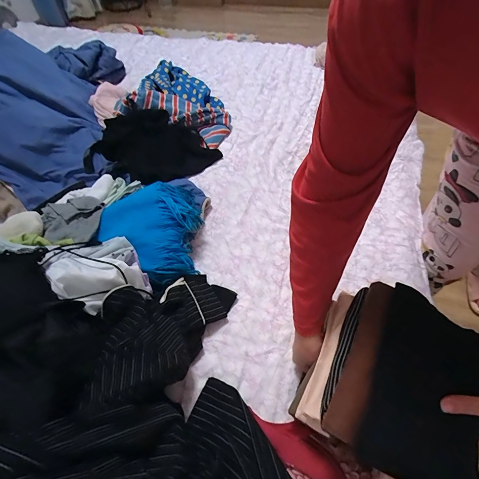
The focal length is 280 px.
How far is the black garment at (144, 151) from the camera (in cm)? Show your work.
Edge pixels: (102, 132), (221, 158)
Physical span ~ 33.5 cm
Span in the image = sqrt((221 - 102)**2 + (158 - 132)**2) = 122 px
Depth = focal length * physical span / span in the image = 280 * 33.5 / 122 = 76.9 cm
